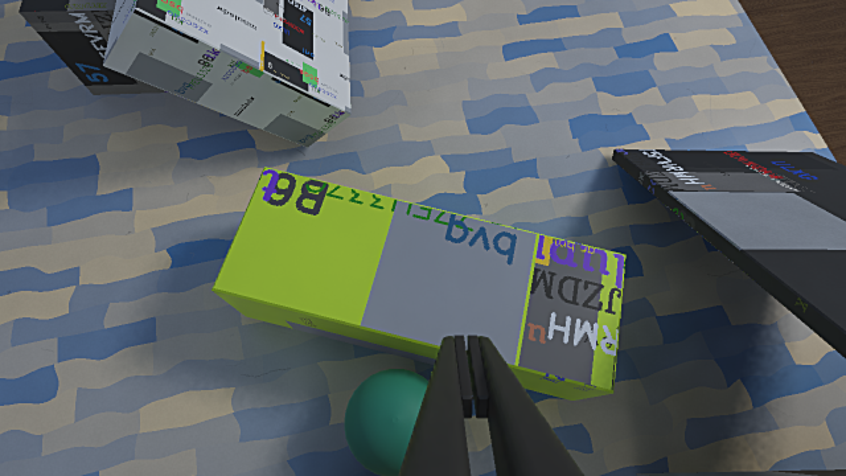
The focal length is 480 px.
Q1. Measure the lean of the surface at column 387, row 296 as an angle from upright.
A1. Around 90 degrees

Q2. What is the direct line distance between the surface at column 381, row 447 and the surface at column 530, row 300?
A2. Around 7.0 centimetres

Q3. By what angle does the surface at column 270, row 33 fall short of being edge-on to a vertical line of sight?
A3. Around 47 degrees

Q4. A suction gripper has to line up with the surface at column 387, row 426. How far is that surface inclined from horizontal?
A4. Around 10 degrees

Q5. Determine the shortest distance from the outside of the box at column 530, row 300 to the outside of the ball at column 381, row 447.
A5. Around 0.7 centimetres

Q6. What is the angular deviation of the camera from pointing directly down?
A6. Around 22 degrees

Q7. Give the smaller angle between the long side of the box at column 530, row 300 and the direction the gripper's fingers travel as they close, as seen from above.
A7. Around 13 degrees

